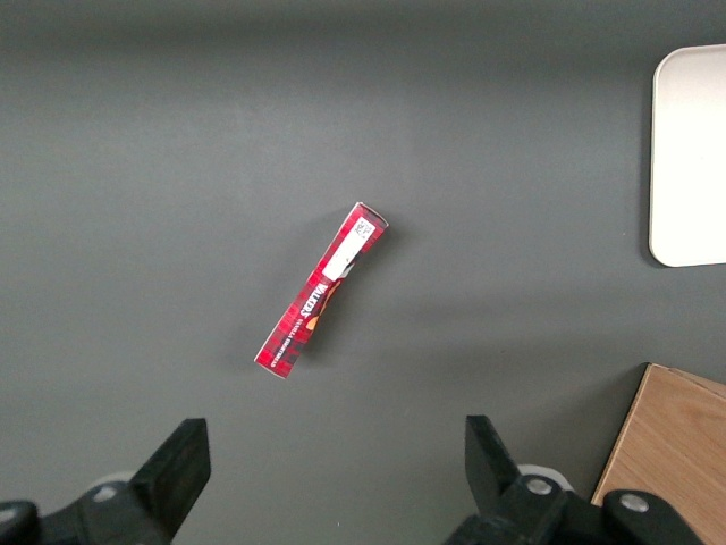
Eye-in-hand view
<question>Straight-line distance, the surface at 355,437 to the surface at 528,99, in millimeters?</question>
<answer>486 millimeters.</answer>
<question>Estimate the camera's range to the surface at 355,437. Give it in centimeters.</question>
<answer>59.8 centimeters.</answer>
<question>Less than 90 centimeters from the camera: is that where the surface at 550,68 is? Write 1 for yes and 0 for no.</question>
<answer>1</answer>
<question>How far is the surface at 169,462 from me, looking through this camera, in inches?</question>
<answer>4.5 inches.</answer>
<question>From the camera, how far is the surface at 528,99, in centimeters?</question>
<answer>53.0 centimeters.</answer>
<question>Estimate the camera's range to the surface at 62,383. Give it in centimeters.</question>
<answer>57.9 centimeters.</answer>
